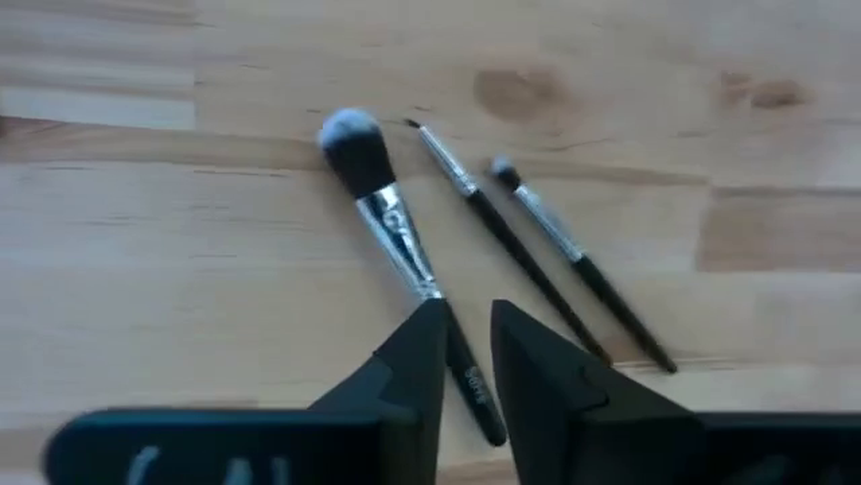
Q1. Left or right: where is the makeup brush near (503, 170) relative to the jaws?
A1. right

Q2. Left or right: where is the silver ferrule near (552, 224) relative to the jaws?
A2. right

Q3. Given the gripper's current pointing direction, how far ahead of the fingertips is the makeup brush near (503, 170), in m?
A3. 0.066 metres

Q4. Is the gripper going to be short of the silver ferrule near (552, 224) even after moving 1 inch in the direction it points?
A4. yep

